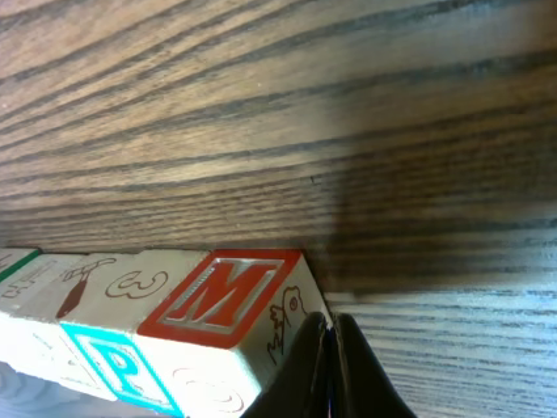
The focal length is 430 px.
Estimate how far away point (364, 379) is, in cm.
6.4
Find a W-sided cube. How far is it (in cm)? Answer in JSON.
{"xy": [214, 338], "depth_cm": 8.3}
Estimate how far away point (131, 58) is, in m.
0.093
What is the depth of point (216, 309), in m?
0.092
